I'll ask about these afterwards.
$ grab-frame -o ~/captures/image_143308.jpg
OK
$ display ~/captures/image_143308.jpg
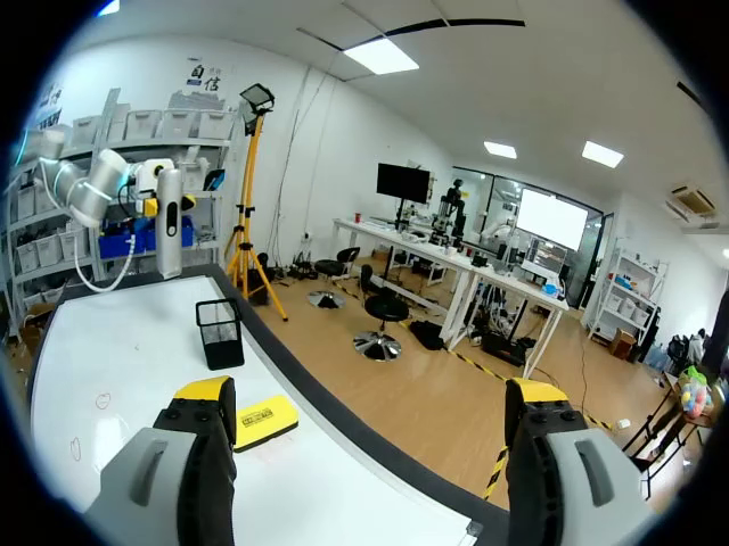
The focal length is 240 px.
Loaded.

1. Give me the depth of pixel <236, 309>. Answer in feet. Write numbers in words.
One foot
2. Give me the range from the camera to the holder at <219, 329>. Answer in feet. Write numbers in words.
One foot
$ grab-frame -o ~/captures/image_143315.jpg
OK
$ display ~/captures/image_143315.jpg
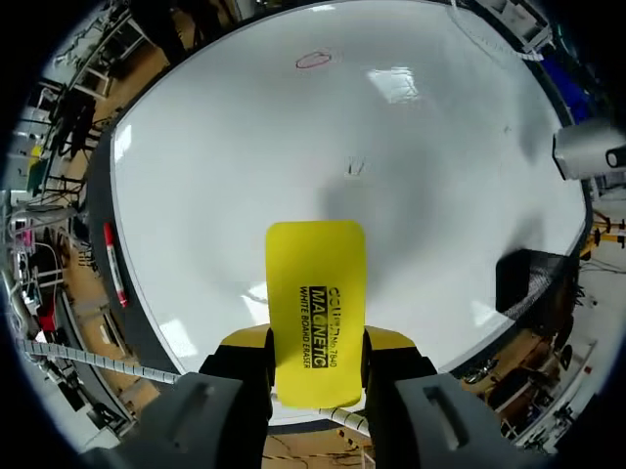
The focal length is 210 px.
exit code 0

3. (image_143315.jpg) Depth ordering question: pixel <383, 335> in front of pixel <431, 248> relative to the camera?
Yes
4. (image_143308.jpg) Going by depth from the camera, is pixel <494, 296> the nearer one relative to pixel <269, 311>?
No
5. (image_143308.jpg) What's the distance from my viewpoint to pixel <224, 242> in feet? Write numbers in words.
Seven feet
